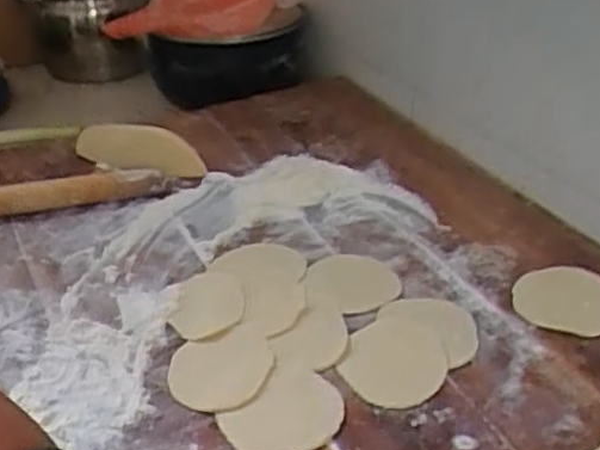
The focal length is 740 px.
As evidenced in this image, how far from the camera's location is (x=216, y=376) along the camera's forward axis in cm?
48.3

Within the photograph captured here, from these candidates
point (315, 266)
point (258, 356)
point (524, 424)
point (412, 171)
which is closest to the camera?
point (524, 424)

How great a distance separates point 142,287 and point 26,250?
118 mm

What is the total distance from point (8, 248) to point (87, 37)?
1.523 ft

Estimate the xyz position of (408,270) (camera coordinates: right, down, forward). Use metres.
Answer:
(0.086, 0.036, 0.593)

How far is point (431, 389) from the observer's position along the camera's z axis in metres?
0.48

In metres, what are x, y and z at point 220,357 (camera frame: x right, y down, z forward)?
(-0.054, 0.090, 0.500)

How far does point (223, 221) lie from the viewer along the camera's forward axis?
2.167ft

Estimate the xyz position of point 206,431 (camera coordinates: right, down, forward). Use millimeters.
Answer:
(-57, 127, 452)

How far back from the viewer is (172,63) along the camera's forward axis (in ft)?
3.13

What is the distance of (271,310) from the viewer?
53.6cm

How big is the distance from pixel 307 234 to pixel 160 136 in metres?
0.20

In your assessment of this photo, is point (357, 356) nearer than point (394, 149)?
Yes

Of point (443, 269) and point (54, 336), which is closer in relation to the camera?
point (54, 336)

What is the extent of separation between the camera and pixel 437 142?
74.5 cm

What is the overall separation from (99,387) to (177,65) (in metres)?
0.56

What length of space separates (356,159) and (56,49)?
1.657 feet

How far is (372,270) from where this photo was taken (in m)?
0.59

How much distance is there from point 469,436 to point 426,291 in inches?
5.66

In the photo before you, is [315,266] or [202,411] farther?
[315,266]

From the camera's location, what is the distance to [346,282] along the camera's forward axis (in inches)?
22.64

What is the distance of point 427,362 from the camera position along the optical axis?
0.49m

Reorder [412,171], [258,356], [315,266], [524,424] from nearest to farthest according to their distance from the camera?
[524,424], [258,356], [315,266], [412,171]
